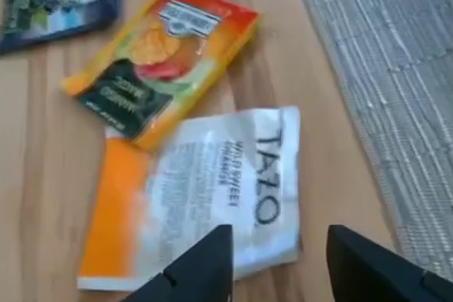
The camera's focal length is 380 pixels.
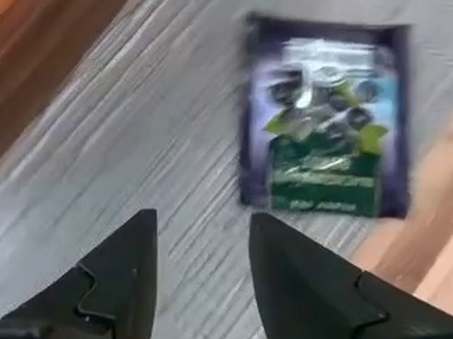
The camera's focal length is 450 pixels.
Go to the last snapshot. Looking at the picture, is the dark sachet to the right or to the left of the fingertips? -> right
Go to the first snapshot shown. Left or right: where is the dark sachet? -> left
